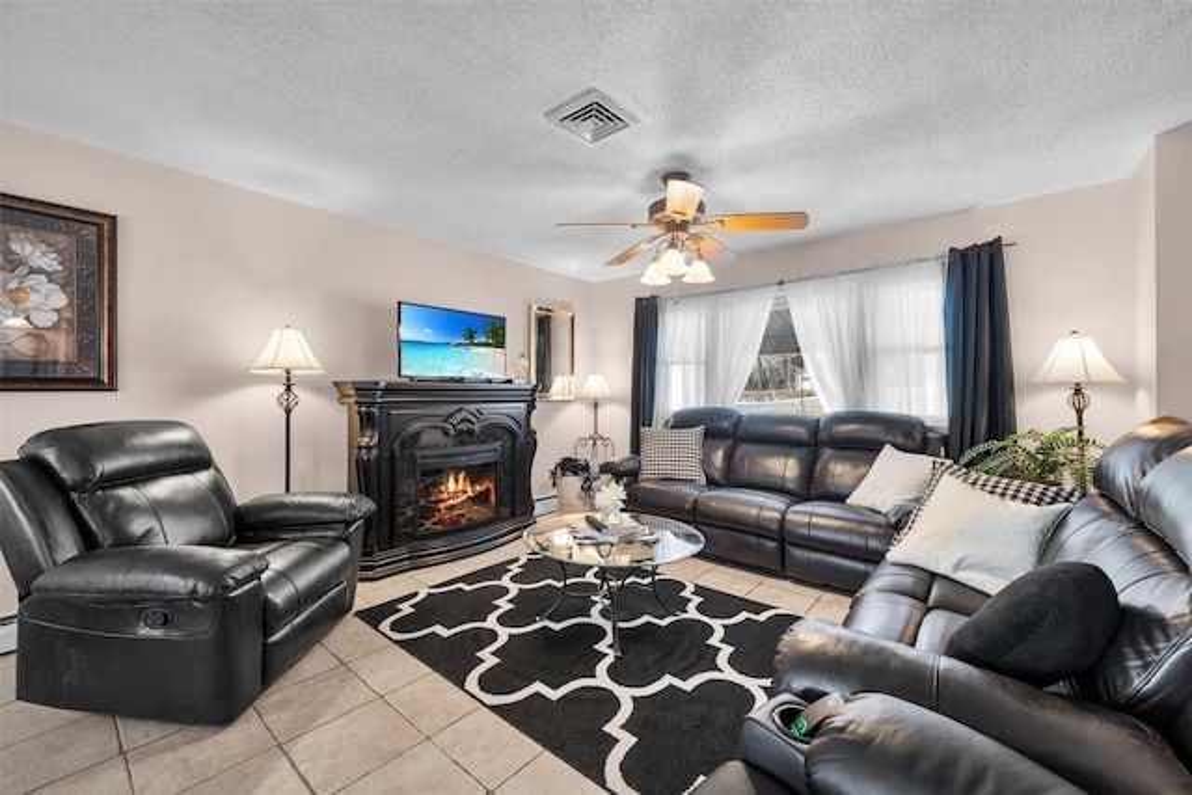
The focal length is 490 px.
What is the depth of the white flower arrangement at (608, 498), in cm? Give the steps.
Endpoints: (607, 476), (607, 515)
True size ≈ 21.7 cm
Size in pixels = 515 - 476 = 39 px
Distance from the camera = focal length * true size / size in pixels = 490 * 21.7 / 39 = 272.6 cm
